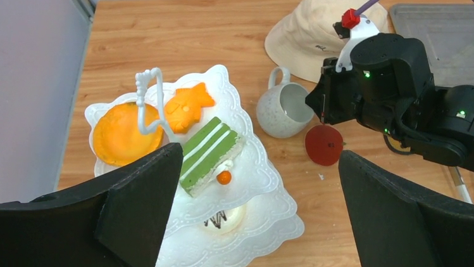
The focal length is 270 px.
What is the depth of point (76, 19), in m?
0.634
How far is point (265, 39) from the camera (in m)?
0.644
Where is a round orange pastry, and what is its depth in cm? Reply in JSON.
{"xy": [121, 144], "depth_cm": 23.7}
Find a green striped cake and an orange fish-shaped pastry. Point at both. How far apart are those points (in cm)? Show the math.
Green striped cake: pixel (214, 145), depth ≈ 24.7 cm
Orange fish-shaped pastry: pixel (192, 99), depth ≈ 27.3 cm
Offset in the image plane ≈ 5.1 cm
Depth offset = 27.3 − 24.7 = 2.6 cm
Total distance = √(offset in the image plane² + depth offset²) = √(5.1² + 2.6²) = 5.7 cm
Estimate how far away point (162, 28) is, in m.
0.645
